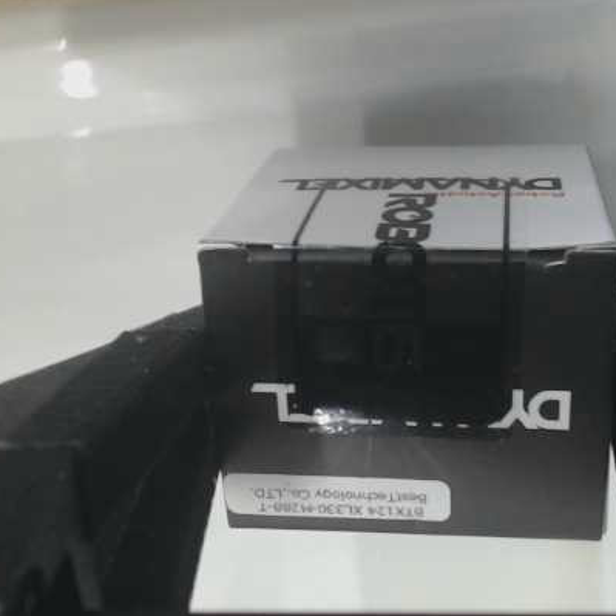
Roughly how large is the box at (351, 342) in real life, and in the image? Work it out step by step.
Physical size ≈ 5.6 cm
Edge pixels: (210, 342), (613, 342)
Apparent size = 613 - 210 = 403 px
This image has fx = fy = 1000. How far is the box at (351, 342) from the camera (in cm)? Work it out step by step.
Depth = focal length × physical size / apparent size = 1000 × 5.6 / 403 = 13.9 cm
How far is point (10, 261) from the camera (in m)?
0.203
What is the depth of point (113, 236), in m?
0.203
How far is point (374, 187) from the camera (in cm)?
15.9
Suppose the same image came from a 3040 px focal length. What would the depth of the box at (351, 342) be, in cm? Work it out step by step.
Depth = focal length × physical size / apparent size = 3040 × 5.6 / 403 = 42.2 cm
